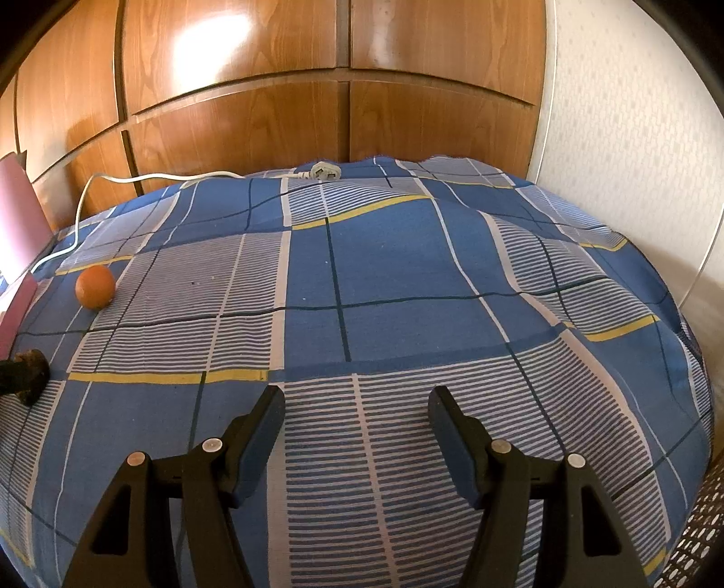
[request] How far from the camera would you say the spot at x=217, y=452 is?
a: 0.066 m
b: 0.035 m
c: 0.126 m
d: 0.018 m
[reply] a: 0.066 m
[request] Please report the distance between the lens and the matt woven cloth sheet @ x=389, y=281.
a: 0.184 m
b: 0.372 m
[reply] a: 0.184 m
[request] how far behind the spot at x=547, y=467, depth-wise, is the spot at x=450, y=365?
a: 0.176 m
b: 0.114 m
c: 0.074 m
[reply] c: 0.074 m
[request] Could you estimate how far the spot at x=236, y=512 is from the camera?
a: 0.039 m
b: 0.080 m
[reply] b: 0.080 m
[request] What depth does the camera see the spot at x=246, y=174 at?
a: 0.757 m
b: 0.390 m
[reply] b: 0.390 m
[request] I need to know which of the spot at x=303, y=512 and the spot at x=335, y=145 is farther from the camera.
a: the spot at x=335, y=145
b: the spot at x=303, y=512
[reply] a: the spot at x=335, y=145
